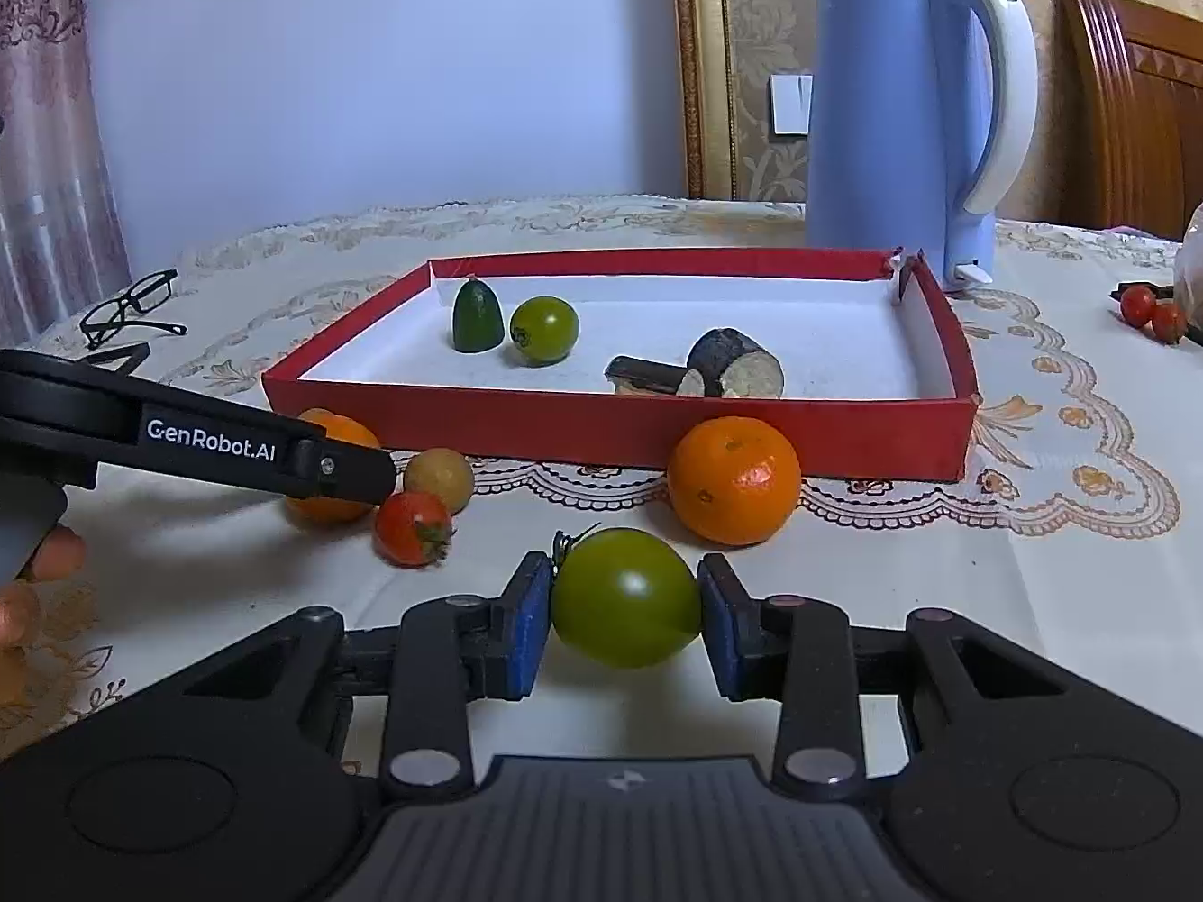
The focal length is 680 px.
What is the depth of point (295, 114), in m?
1.032
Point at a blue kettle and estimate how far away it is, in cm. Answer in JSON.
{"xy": [914, 146], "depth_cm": 38.5}
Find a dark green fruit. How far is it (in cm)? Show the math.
Position in the image: (478, 330)
Edge pixels: (478, 279), (478, 351)
Apparent span = 351 - 279 = 72 px
True span ~ 4.1 cm
Distance from the camera = focal length * true span / apparent span = 680 * 4.1 / 72 = 38.7 cm
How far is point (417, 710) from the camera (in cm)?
6.6
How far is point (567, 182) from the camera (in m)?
1.061
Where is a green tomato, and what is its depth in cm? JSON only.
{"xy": [624, 594], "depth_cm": 12.8}
